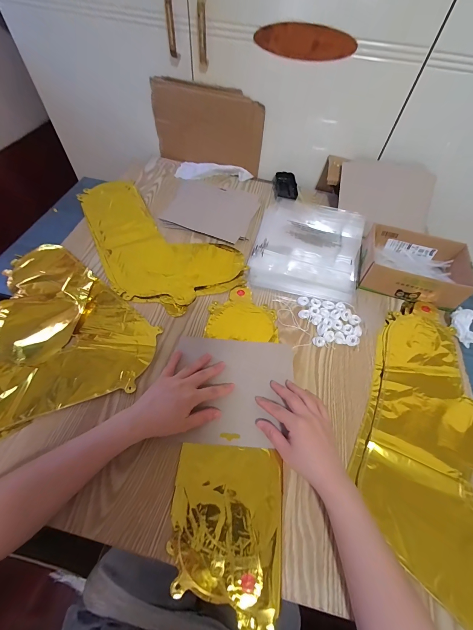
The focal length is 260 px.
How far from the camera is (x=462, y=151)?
0.78m

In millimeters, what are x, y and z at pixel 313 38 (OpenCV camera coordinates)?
(149, -535, 511)

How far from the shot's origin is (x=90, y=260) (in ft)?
1.77

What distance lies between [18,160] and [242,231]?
75.8cm

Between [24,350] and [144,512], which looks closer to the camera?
[144,512]

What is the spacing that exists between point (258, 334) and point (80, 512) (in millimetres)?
338

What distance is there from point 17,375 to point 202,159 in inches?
27.08

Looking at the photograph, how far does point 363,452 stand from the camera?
0.37m

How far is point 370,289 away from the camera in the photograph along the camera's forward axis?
1.740 feet

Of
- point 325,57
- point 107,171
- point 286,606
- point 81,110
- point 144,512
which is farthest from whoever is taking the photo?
point 107,171

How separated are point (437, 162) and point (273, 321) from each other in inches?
32.65

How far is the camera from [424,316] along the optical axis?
0.49 meters

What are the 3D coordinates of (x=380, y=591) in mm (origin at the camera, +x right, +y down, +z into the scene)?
(146, 280, 268)

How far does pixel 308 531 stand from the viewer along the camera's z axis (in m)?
0.32

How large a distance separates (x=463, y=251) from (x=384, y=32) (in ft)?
1.54

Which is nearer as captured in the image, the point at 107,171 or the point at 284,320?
the point at 284,320

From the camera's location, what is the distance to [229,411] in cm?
39.5

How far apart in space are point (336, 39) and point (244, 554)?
84.8 centimetres

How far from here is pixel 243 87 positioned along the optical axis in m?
0.59

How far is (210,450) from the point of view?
358 millimetres

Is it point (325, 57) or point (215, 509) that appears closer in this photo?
point (215, 509)

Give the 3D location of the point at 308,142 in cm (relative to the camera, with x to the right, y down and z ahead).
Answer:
(17.8, -42.9, 65.7)

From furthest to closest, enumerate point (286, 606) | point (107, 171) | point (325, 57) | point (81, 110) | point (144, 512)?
point (107, 171) → point (81, 110) → point (325, 57) → point (286, 606) → point (144, 512)
